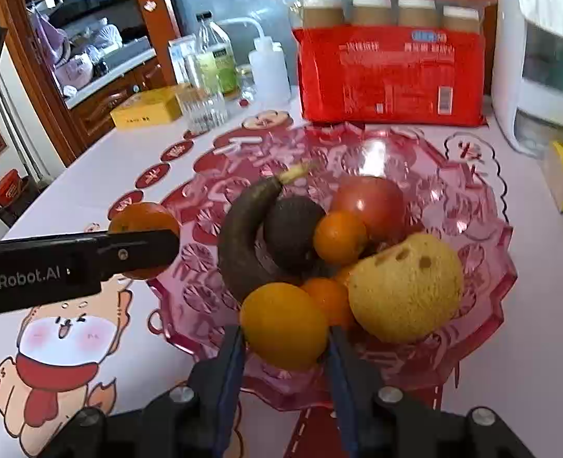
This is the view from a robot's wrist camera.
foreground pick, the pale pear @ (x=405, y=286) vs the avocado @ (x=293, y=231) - the pale pear
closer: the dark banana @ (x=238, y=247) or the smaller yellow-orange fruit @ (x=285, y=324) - the smaller yellow-orange fruit
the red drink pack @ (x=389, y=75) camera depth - 39.2 centimeters
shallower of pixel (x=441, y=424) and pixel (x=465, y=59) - pixel (x=441, y=424)
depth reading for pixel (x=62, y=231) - 41.1 centimeters
